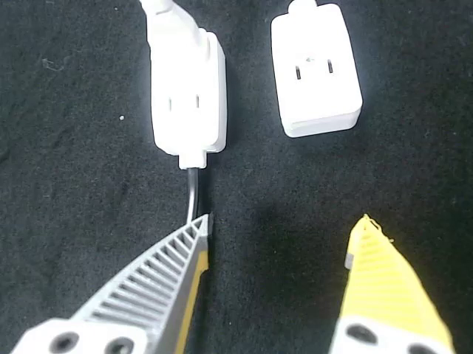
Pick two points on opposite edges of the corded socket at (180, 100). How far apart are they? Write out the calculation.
Physical size ≈ 3.1 cm
Endpoints: (152, 102), (226, 99)
Apparent size = √((226 − 152)² + (102 − 99)²) = 74 px
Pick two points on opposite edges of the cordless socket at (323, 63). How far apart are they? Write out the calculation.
Physical size ≈ 2.9 cm
Endpoints: (274, 72), (353, 59)
Apparent size = √((353 − 274)² + (72 − 59)²) = 80 px
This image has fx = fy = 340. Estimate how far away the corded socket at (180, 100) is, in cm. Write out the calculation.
Depth = focal length × physical size ÷ apparent size = 340 × 3.1 ÷ 74 = 14.2 cm
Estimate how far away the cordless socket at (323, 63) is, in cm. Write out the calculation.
Depth = focal length × physical size ÷ apparent size = 340 × 2.9 ÷ 80 = 12.3 cm
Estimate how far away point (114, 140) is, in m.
0.16
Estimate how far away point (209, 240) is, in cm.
14.6
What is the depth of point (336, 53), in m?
0.13
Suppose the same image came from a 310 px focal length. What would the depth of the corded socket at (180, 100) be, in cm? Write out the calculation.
Depth = focal length × physical size ÷ apparent size = 310 × 3.1 ÷ 74 = 13.0 cm
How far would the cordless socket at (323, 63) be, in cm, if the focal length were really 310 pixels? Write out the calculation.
Depth = focal length × physical size ÷ apparent size = 310 × 2.9 ÷ 80 = 11.2 cm
